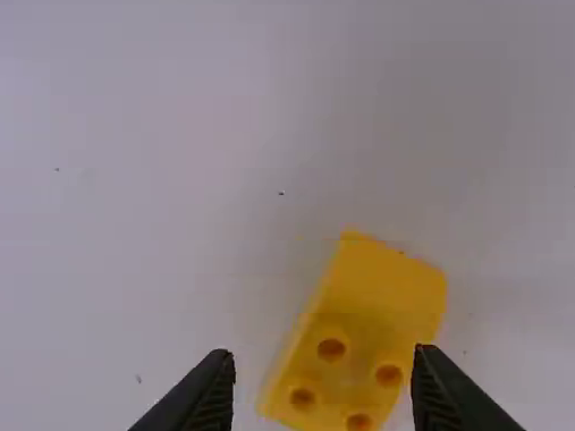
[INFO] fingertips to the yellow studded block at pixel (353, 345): 18 mm
